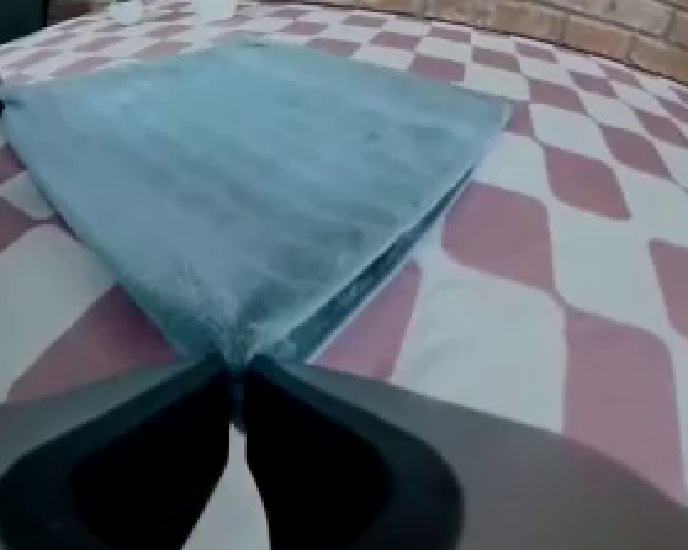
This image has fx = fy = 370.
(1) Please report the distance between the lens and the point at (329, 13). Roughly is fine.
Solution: Approximately 55 centimeters.
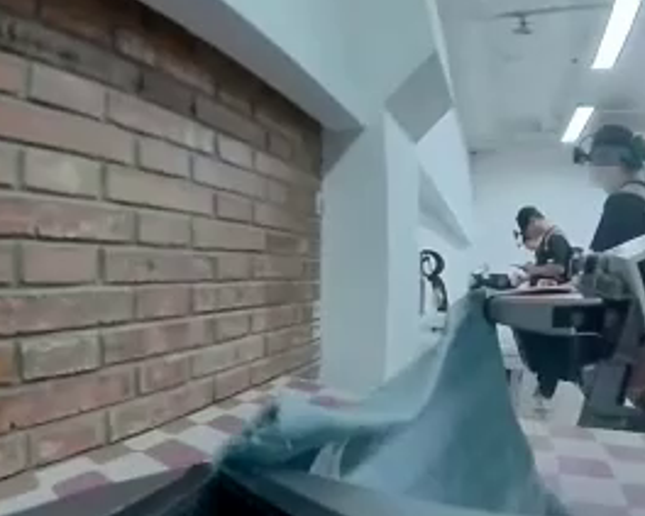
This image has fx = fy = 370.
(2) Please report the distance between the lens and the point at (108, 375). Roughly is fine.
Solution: Approximately 44 centimeters.
